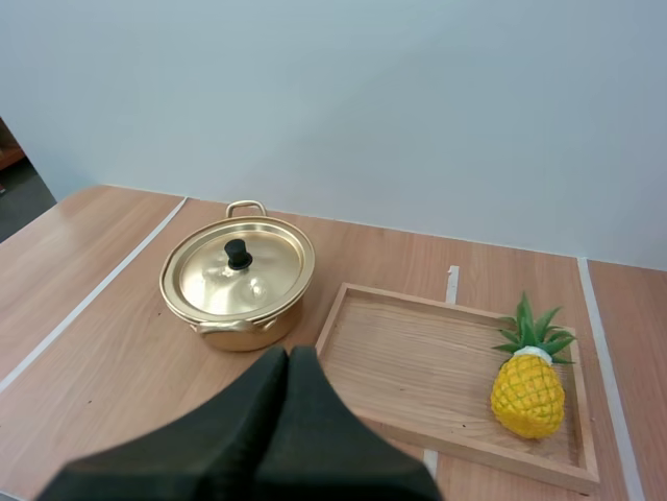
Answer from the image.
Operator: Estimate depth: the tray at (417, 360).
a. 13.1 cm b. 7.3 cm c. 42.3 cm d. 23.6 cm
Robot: c
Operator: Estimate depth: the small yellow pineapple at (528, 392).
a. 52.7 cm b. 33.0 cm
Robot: b
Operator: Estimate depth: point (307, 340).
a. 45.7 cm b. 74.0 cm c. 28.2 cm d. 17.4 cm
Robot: a
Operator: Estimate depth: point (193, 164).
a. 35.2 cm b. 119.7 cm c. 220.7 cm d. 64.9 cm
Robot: d
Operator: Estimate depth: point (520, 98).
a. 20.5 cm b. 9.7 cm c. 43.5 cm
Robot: c
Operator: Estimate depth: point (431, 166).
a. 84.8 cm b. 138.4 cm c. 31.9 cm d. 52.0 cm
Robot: d
